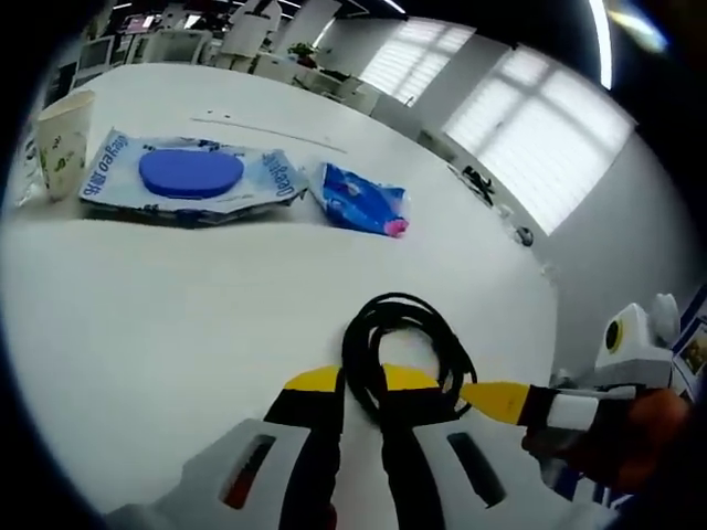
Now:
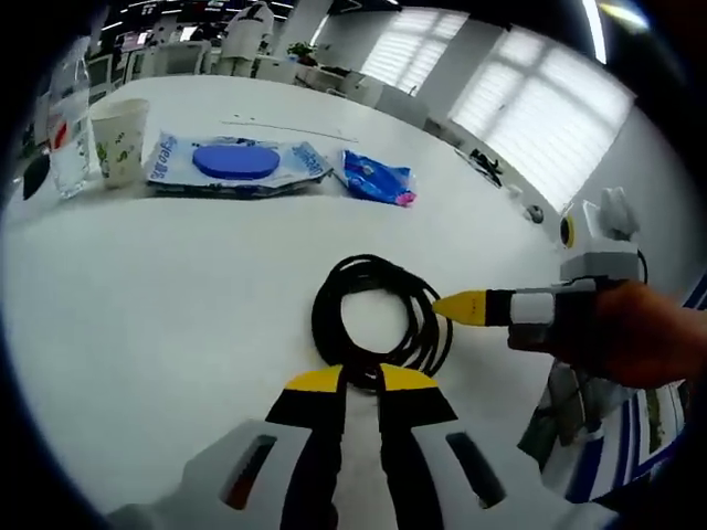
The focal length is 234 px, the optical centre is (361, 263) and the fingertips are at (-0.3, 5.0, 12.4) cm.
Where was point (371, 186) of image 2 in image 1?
[356, 210]
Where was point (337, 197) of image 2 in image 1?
[310, 224]
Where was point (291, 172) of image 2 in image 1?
[252, 191]
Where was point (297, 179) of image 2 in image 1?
[259, 201]
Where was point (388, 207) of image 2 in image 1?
[373, 237]
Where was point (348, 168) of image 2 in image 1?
[329, 187]
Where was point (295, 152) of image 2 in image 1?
[265, 162]
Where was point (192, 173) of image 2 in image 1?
[134, 188]
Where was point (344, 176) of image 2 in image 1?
[321, 197]
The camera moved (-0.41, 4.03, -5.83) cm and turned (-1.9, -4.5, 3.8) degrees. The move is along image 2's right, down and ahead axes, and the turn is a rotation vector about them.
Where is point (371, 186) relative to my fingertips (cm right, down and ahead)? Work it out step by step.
Same point in image 1: (356, 210)
Lens distortion: too large to triangulate
Depth ~ 31.5 cm
Right of the camera ~ 1.5 cm
Down from the camera ~ -10.8 cm
Offset = (right, down, depth) - fingertips = (1.5, -10.8, 31.5) - (-0.3, 5.0, 12.4) = (1.8, -15.8, 19.1) cm
Would closing now pinch that exact spot? no
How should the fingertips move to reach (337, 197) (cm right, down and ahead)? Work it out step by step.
Same point in image 1: (310, 224)
Lens distortion: too large to triangulate
Depth ~ 27.7 cm
Right of the camera ~ -2.9 cm
Down from the camera ~ -8.1 cm
Offset = (right, down, depth) - fingertips = (-2.9, -8.1, 27.7) - (-0.3, 5.0, 12.4) = (-2.6, -13.1, 15.3) cm
Would closing now pinch that exact spot? no
